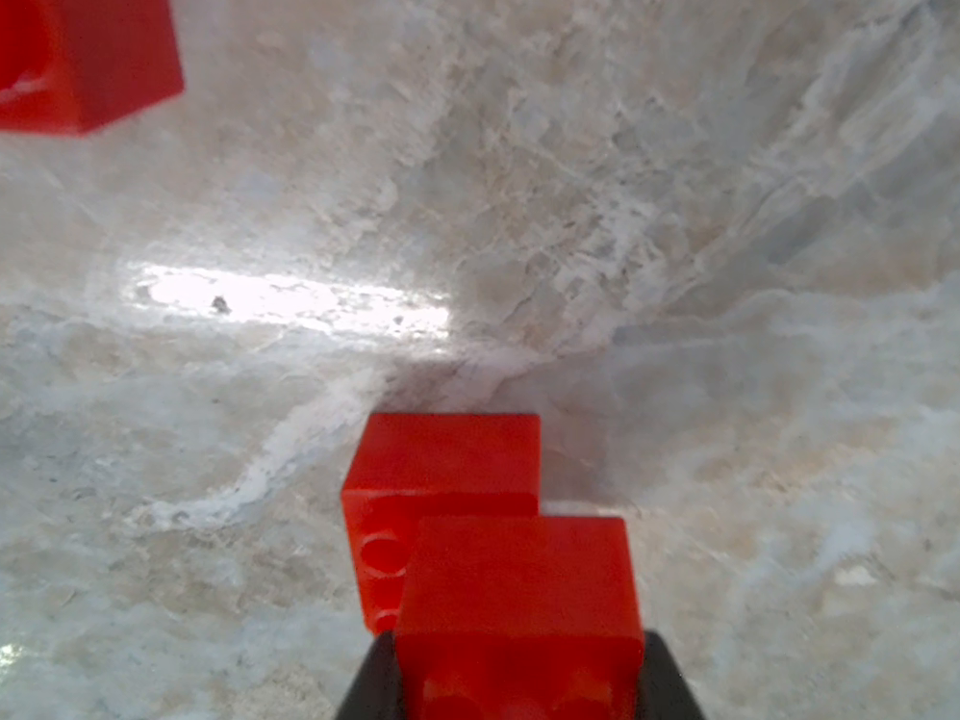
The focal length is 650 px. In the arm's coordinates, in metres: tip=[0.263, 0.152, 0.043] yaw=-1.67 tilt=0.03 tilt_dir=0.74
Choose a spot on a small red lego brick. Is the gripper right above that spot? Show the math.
Small red lego brick: at (517, 600)
Spot straight below the gripper: (542, 667)
Gap right in the image ≈ -0.003 m
Gap up in the image ≈ 0.017 m
Image right, in the arm's axes = (cos(yaw), sin(yaw)) = (cos(-1.67), sin(-1.67)) = (-0.099, -0.995)
Image up, in the arm's axes = (-sin(yaw), cos(yaw)) = (0.995, -0.099)
Move = gap right · image right + gap up · image up = -0.003 · (-0.099, -0.995) + 0.017 · (0.995, -0.099) = (0.017, 0.001) m
Goal = tip + move = (0.263, 0.152) + (0.017, 0.001) = (0.280, 0.153) m
Length of the move = √(0.017² + 0.001²) = 0.017 m
Lined up (within 0.02 m)? 0.017 < 0.02, so yes
